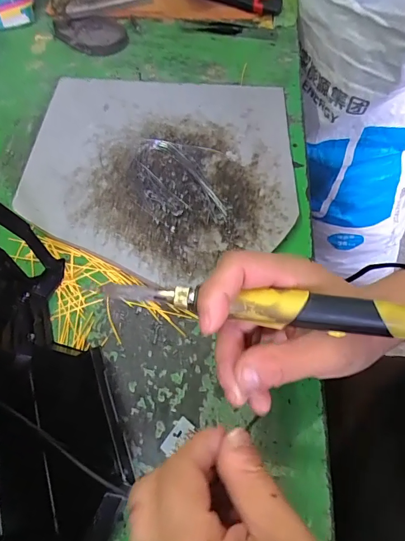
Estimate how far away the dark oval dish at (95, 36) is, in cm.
51.9
